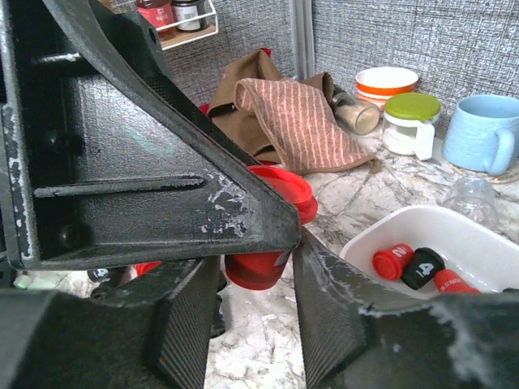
Input: how long the black coffee capsule at (426, 263) in real life
(in centimeters) No need to be exact.
Output: approximately 5 cm
